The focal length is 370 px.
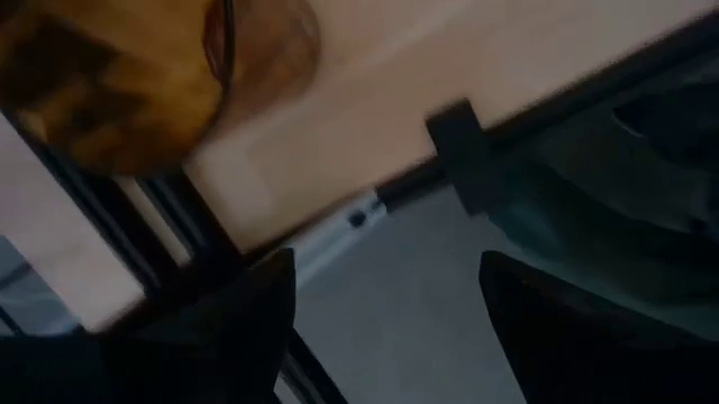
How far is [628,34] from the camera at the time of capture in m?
0.163

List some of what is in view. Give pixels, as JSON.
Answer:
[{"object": "cup", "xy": [107, 77]}]

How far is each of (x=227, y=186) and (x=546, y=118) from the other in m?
0.183

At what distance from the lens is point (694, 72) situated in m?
0.163

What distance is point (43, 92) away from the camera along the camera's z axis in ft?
0.312

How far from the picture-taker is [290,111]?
0.659ft

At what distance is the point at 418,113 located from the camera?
0.190 m

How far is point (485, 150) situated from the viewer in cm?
18.5

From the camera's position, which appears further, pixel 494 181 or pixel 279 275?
pixel 494 181

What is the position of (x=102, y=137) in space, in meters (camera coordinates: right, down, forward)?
(-0.072, -0.019, 0.100)

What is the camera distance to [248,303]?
7.0 centimetres

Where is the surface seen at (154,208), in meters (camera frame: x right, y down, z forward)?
(-0.130, 0.002, 0.227)

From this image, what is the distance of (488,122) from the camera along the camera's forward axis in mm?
186

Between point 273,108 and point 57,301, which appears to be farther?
point 57,301

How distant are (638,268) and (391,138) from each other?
0.517 feet

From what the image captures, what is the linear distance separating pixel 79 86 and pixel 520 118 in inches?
7.03

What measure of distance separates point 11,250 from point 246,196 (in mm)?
188

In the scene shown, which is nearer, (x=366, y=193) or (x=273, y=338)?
(x=273, y=338)
